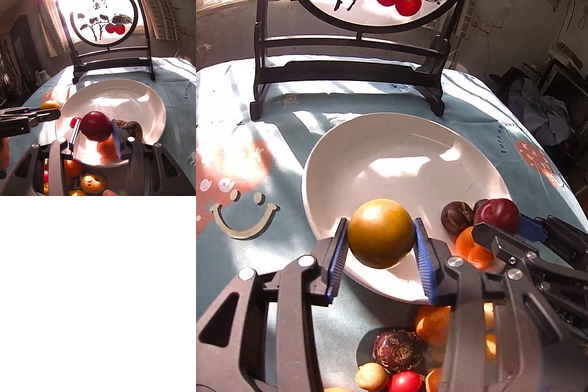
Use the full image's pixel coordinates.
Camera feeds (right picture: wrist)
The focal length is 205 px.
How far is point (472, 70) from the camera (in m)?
1.058
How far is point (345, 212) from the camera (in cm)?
20.6
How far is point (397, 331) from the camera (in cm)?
13.3
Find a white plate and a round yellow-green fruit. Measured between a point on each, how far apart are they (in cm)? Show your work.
White plate: pixel (346, 159), depth: about 24.7 cm
Round yellow-green fruit: pixel (380, 232), depth: about 9.7 cm
Difference across the image: about 6.0 cm
Depth difference = 24.7 - 9.7 = 15.0 cm
Total distance = sqrt(difference across the image^2 + depth difference^2) = sqrt(6.0^2 + 15.0^2) = 16.2 cm
